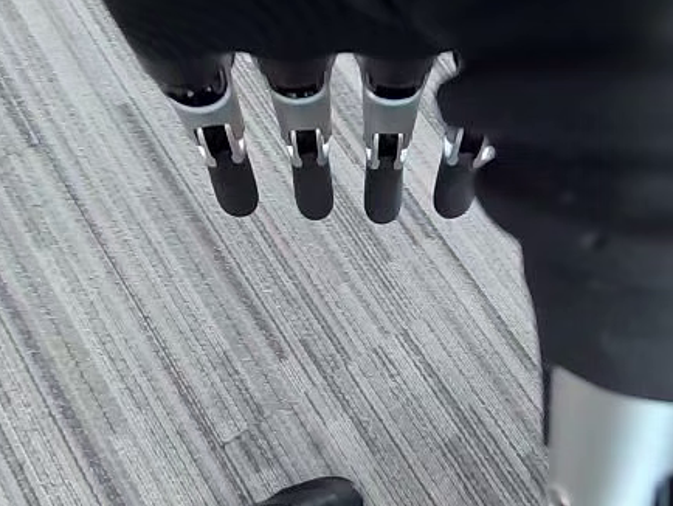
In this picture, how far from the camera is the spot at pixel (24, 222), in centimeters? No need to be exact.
The spot at pixel (24, 222) is at a depth of 62 cm.
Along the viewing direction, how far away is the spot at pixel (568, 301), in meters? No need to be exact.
The spot at pixel (568, 301) sits 0.05 m from the camera.
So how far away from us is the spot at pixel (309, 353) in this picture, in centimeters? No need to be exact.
The spot at pixel (309, 353) lies at roughly 60 cm from the camera.
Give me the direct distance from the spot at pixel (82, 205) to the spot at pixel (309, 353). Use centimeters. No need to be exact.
The direct distance between the spot at pixel (82, 205) and the spot at pixel (309, 353) works out to 35 cm.
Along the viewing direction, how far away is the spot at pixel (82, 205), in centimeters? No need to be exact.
The spot at pixel (82, 205) sits 64 cm from the camera.
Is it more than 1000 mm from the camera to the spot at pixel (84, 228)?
no
